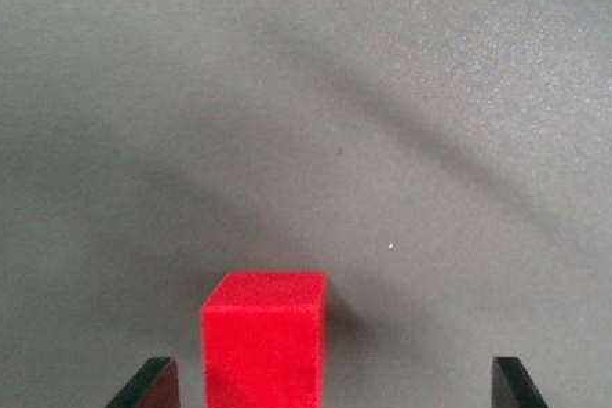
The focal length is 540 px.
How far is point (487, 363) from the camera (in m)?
0.200
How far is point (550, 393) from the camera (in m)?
0.202
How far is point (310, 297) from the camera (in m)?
0.163
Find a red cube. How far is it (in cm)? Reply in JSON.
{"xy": [263, 341], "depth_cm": 15.1}
